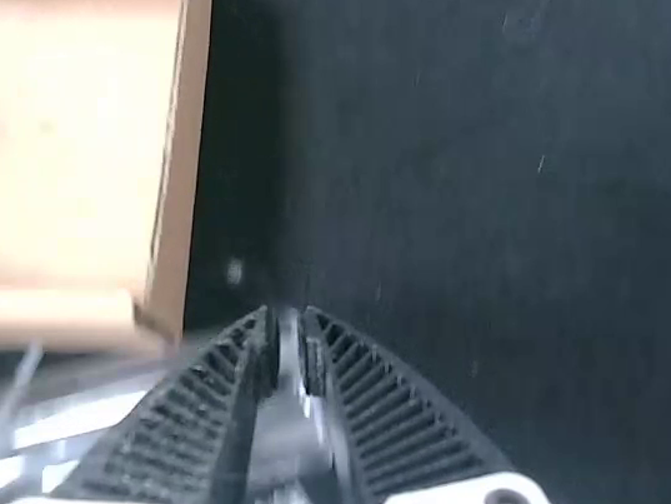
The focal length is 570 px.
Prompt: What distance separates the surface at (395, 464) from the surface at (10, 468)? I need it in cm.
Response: ~12.4cm.

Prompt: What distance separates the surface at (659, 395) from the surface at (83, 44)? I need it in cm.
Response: ~23.0cm.

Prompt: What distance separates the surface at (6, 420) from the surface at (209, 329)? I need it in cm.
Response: ~6.2cm.

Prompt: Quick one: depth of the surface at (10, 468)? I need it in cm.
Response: ~15.6cm.

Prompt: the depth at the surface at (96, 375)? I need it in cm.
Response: ~16.2cm.

